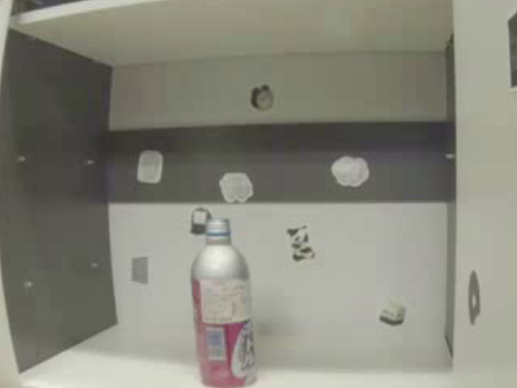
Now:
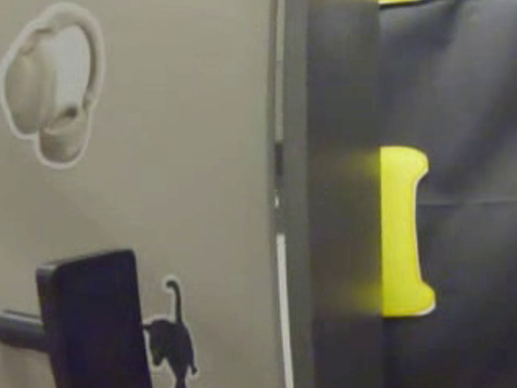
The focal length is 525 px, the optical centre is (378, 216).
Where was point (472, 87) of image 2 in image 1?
hidden
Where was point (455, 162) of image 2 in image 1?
hidden
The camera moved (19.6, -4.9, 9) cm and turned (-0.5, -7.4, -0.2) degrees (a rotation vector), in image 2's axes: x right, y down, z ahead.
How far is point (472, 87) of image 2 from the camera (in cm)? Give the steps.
Match in image 1: hidden, so can't triangulate
Depth by eye ~ 81.1 cm
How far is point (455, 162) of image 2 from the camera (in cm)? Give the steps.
Match in image 1: hidden, so can't triangulate
Depth by eye ~ 82.2 cm
